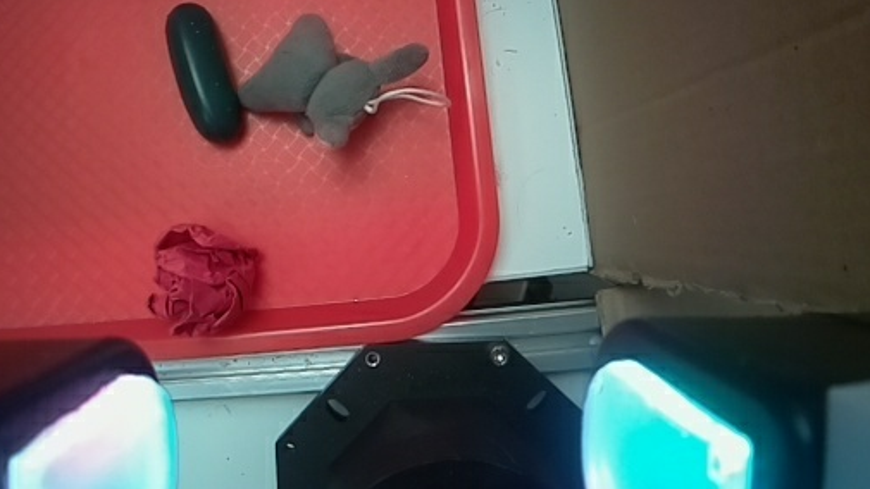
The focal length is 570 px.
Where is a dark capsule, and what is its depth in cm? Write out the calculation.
Pixel: (202, 69)
Edge pixels: (181, 4), (225, 144)
Size in pixels = √((225 - 181)² + (144 - 4)²) = 147 px
Physical size ≈ 7.2 cm
Depth = focal length × physical size / size in pixels = 570 × 7.2 / 147 = 27.9 cm
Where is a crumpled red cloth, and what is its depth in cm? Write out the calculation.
Pixel: (202, 276)
Edge pixels: (196, 336), (211, 230)
Size in pixels = √((211 - 196)² + (336 - 230)²) = 107 px
Physical size ≈ 5.1 cm
Depth = focal length × physical size / size in pixels = 570 × 5.1 / 107 = 27.2 cm
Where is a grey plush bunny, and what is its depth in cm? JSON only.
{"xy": [328, 83], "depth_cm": 26.0}
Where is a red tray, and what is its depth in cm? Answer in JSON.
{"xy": [12, 195], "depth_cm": 29.3}
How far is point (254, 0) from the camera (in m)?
0.297
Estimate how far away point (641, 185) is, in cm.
22.6
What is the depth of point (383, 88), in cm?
28.5
